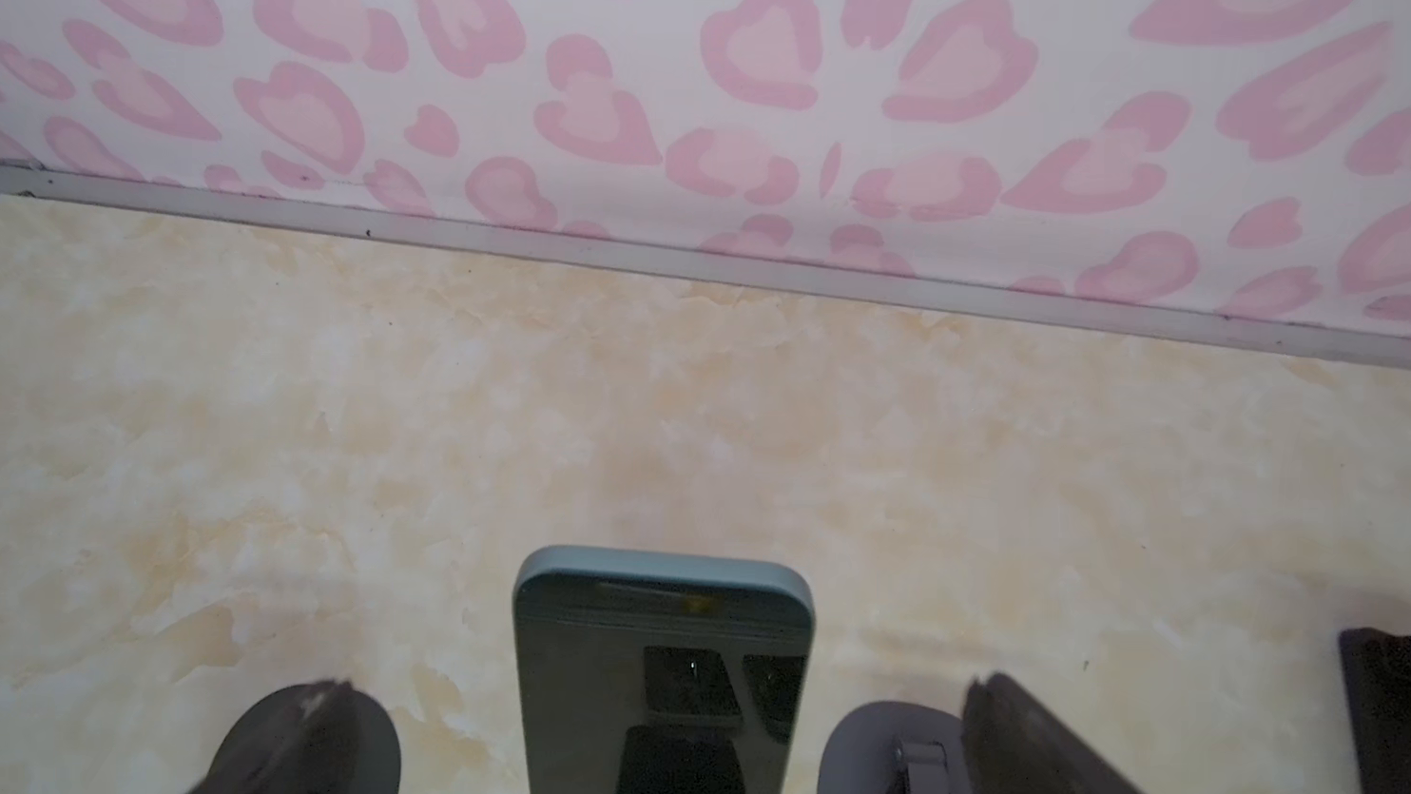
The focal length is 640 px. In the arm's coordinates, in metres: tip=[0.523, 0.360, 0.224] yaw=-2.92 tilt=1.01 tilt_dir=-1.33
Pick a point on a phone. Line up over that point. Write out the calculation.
Phone: pixel (660, 643)
Spot straight below the gripper: (661, 735)
Gap right in the picture: about 0.001 m
Gap up in the picture: about 0.017 m
Picture right, in the arm's axes = (cos(yaw), sin(yaw)) = (cos(-2.92), sin(-2.92)) = (-0.976, -0.220)
Picture up, in the arm's axes = (-sin(yaw), cos(yaw)) = (0.220, -0.976)
Move = gap right * picture right + gap up * picture up = 0.001 * (-0.976, -0.220) + 0.017 * (0.220, -0.976) = (0.003, -0.017) m
Goal = tip + move = (0.523, 0.360) + (0.003, -0.017) = (0.526, 0.343) m
Distance to move = sqrt(0.003^2 + (-0.017)^2) = 0.017 m
Already lined up (within 0.02 m)? 0.017 < 0.02, so yes
